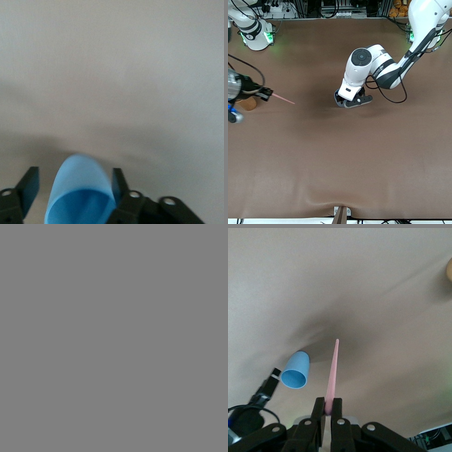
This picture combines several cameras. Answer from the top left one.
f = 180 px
distance, fingertips to the blue cup at (78, 194): 8.9 cm.
